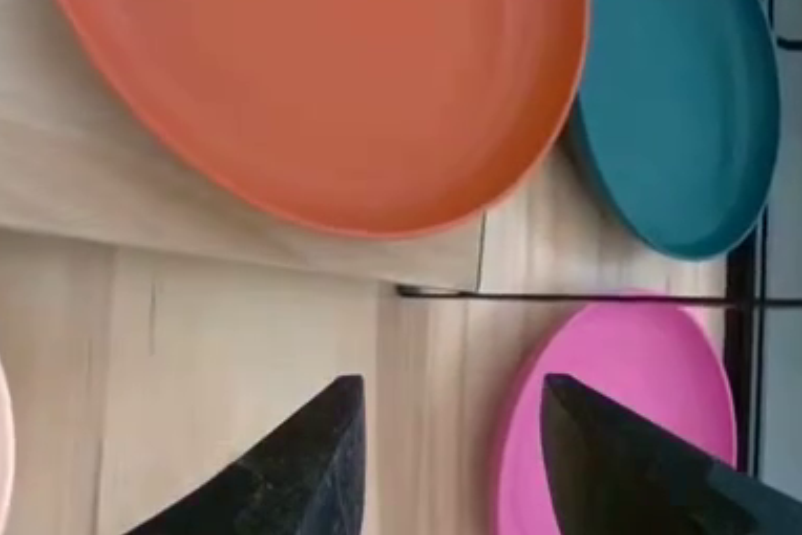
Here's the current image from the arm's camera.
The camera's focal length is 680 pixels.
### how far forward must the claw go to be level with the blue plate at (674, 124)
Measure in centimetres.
Around 32.7 centimetres.

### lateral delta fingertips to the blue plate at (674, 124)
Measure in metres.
0.158 metres to the right.

